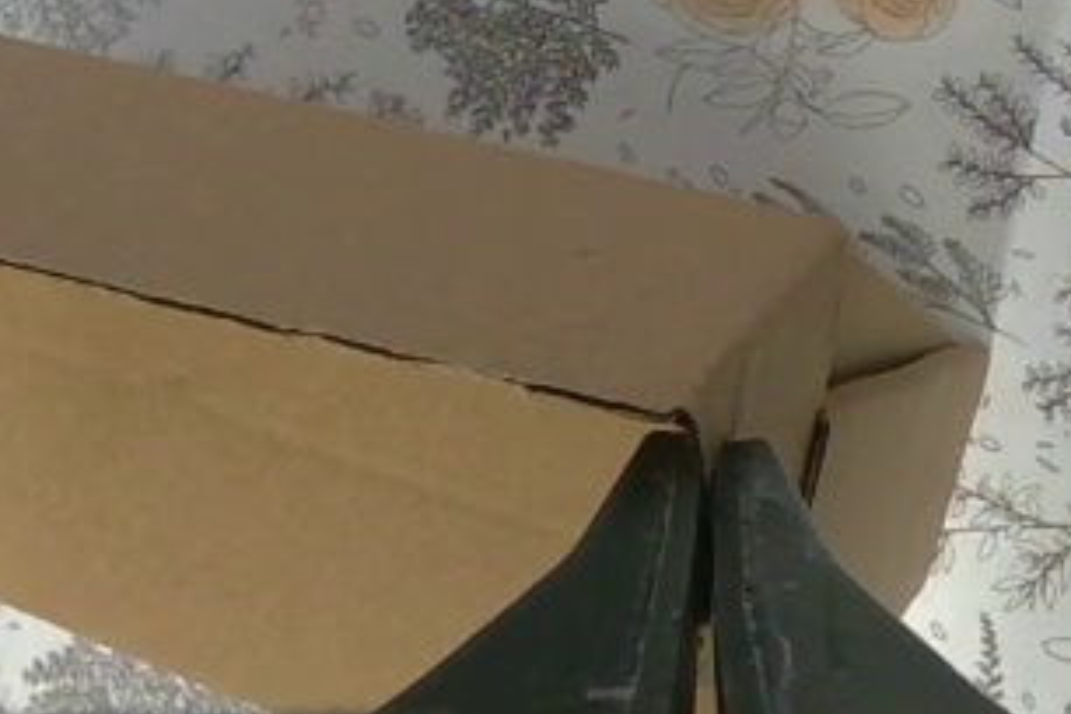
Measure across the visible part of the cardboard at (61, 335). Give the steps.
True size ≈ 8.1 cm
Edge pixels: (3, 600), (121, 64)
Apparent size = sqrt((121 - 3)^2 + (600 - 64)^2) = 549 px
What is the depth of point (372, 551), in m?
0.20
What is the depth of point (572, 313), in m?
0.16
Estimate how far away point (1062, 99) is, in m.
0.35
